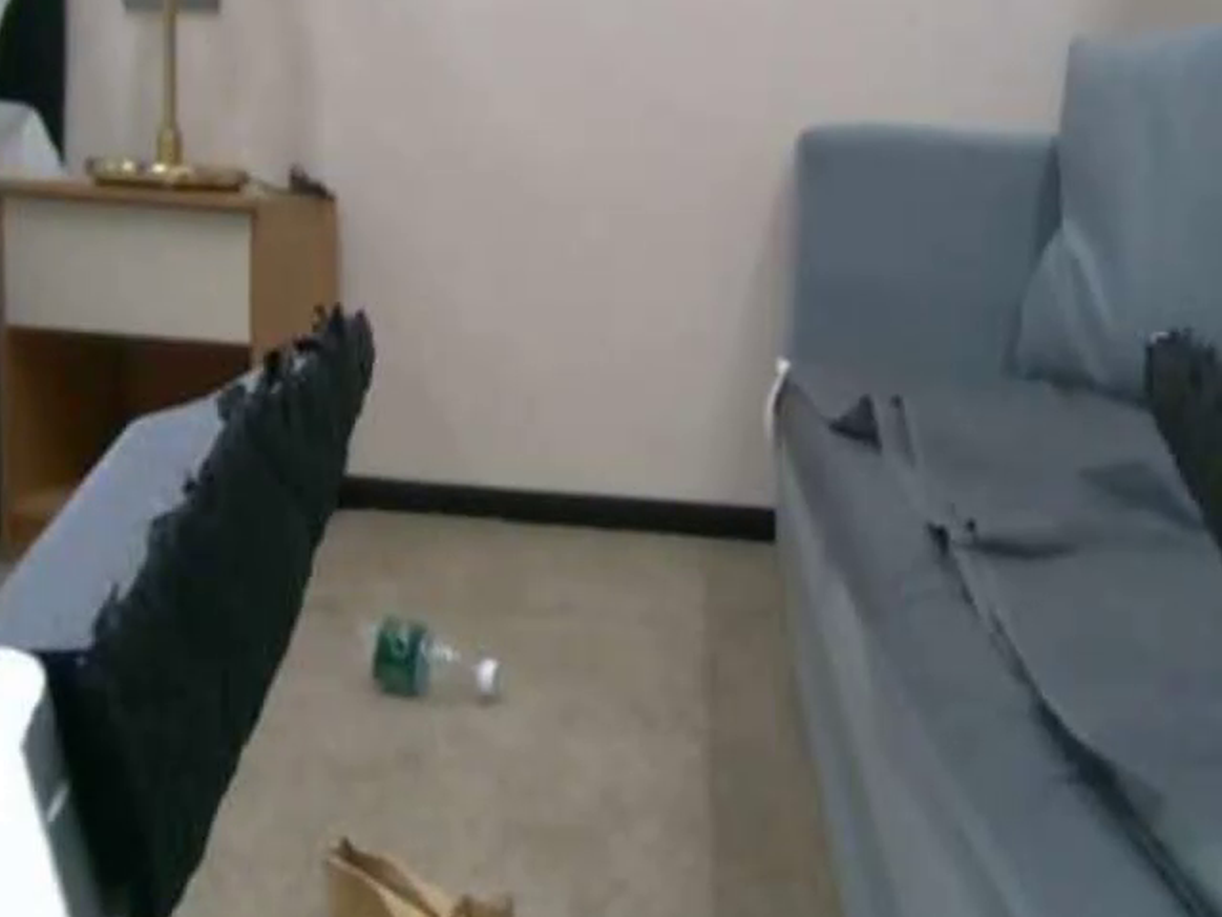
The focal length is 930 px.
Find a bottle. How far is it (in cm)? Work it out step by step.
Position in the image: (411, 660)
Endpoints: (366, 654), (497, 667)
Size in the image = √((497 − 366)² + (667 − 654)²) = 132 px
Physical size ≈ 16.2 cm
Distance from the camera = focal length × physical size / size in the image = 930 × 16.2 / 132 = 114.1 cm
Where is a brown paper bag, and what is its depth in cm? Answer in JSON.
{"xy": [386, 914], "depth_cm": 74.1}
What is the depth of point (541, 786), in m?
1.018
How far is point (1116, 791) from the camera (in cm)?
39.4
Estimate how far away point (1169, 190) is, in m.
1.199
